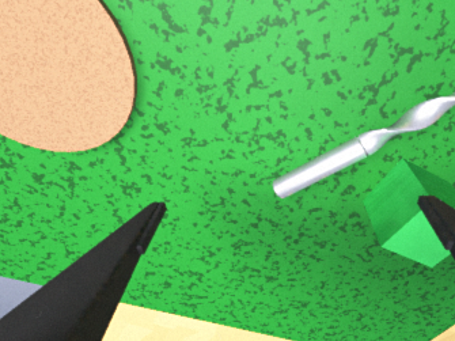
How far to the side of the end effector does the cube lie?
0.060 metres to the right
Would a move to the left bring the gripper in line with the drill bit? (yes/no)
no
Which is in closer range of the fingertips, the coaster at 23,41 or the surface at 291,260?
the surface at 291,260
